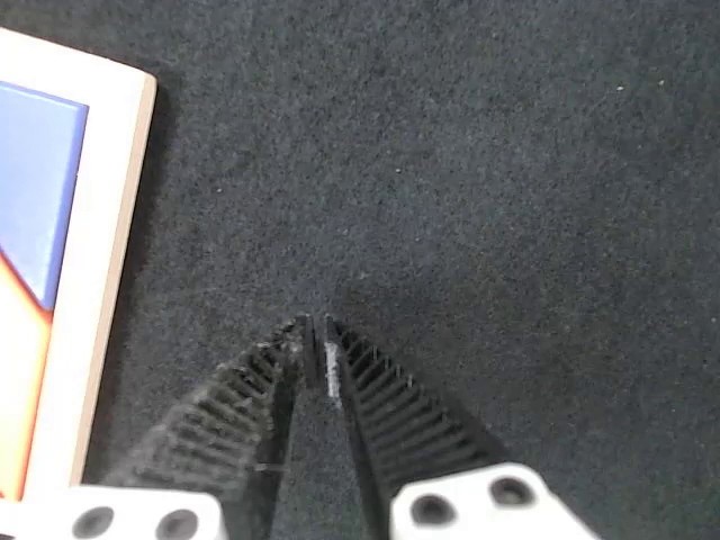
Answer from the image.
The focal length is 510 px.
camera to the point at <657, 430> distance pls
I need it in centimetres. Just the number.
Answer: 14.5
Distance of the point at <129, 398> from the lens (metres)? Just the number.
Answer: 0.135
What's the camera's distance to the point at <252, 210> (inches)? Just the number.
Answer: 5.0
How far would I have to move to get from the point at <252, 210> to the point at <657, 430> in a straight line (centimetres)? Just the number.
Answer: 12.8
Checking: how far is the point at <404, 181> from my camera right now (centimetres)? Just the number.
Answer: 12.8
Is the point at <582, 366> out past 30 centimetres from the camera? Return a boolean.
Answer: False
